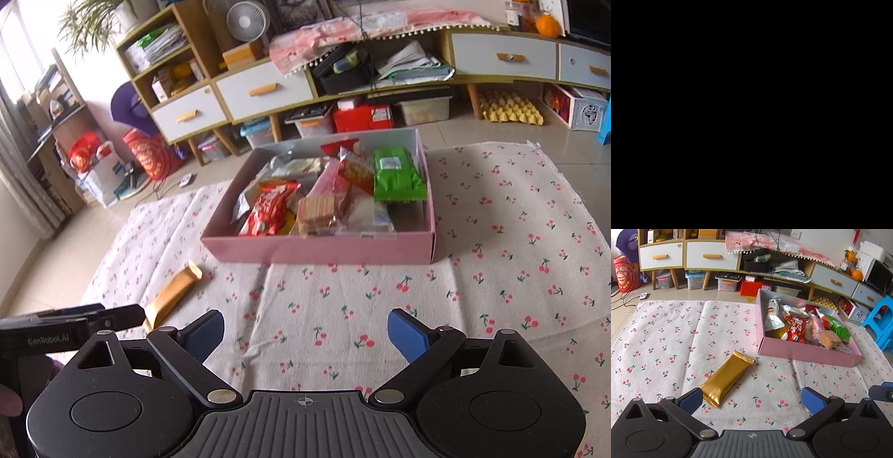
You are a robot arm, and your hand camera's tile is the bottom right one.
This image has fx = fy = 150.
Question: Give me the direct distance from the cherry-print cloth @ (657, 340) to the red packet @ (796, 329).
Answer: Approximately 277 mm.

Question: Which is more close to camera, the white pouch @ (773, 314) or the cherry-print cloth @ (657, 340)?
Answer: It looks like the cherry-print cloth is nearer.

Question: So how far away from us is point (871, 302) in this picture?
Answer: It's about 1139 mm away.

Question: need distance point (715, 353) to the white pouch @ (773, 314)
Answer: It comes to 142 mm.

Question: What's the depth of point (796, 317) in this frame?
Answer: The camera is 335 mm from point (796, 317).

Question: How far into the scene is point (739, 318), counting from the camera?
Answer: That's 354 mm.

Question: hey which is further back, point (767, 423) or point (756, 334)
Answer: Point (756, 334) is further.

